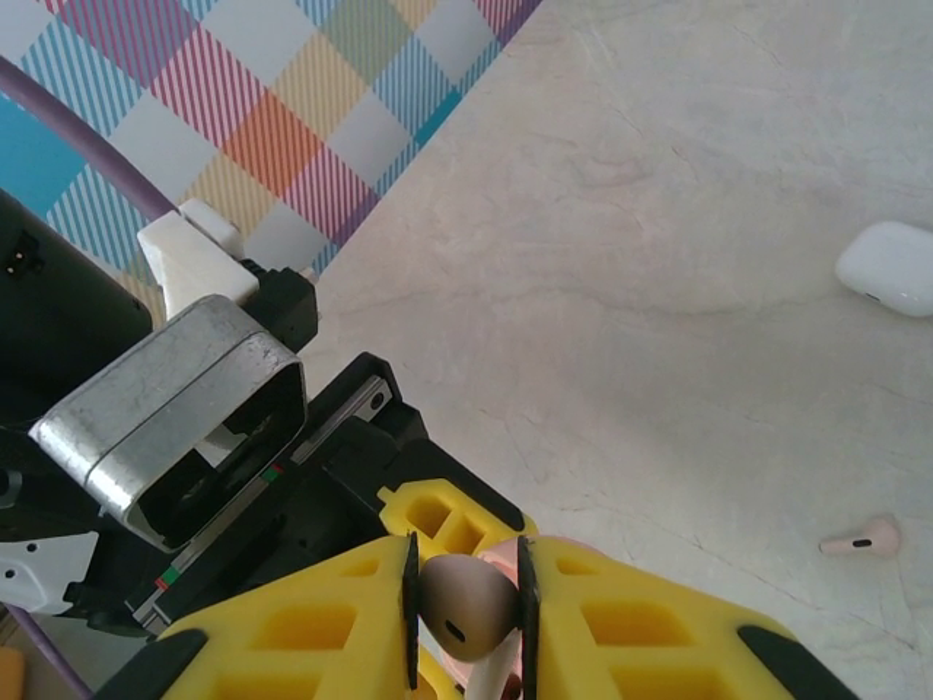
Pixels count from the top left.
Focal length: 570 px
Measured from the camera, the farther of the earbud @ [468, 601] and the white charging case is the white charging case.
